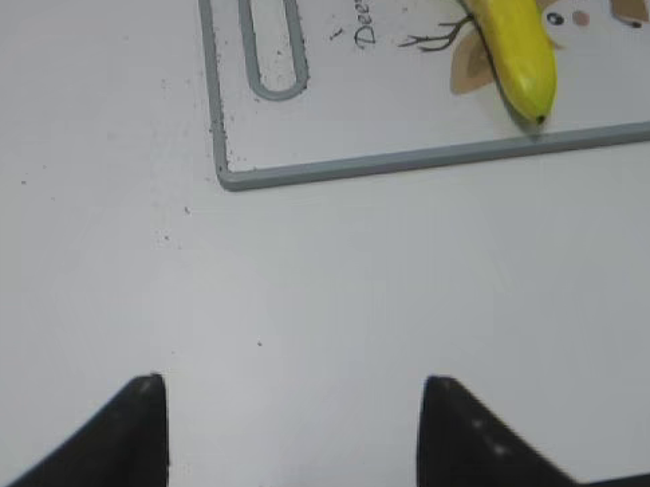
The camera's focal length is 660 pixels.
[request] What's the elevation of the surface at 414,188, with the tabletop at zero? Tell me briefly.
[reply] Relative to the tabletop, the height of the surface at 414,188 is 0.0 centimetres.
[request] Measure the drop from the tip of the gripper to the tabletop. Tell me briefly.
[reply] The fingertips are 24.5 centimetres off the tabletop.
